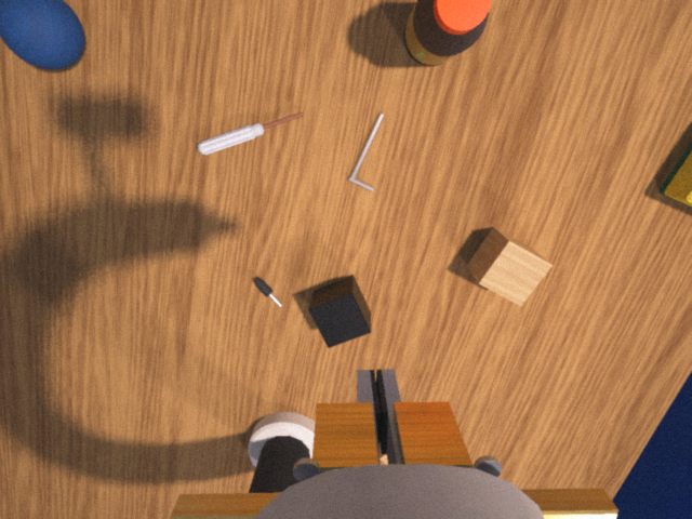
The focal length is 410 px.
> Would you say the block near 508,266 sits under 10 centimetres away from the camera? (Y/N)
N
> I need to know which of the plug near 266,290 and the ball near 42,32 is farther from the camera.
plug
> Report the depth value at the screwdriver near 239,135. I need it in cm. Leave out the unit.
36.0
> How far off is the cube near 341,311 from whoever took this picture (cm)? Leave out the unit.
37.7
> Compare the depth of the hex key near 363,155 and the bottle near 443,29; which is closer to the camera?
bottle
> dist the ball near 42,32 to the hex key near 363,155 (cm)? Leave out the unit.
26.0
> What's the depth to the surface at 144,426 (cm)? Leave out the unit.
49.2
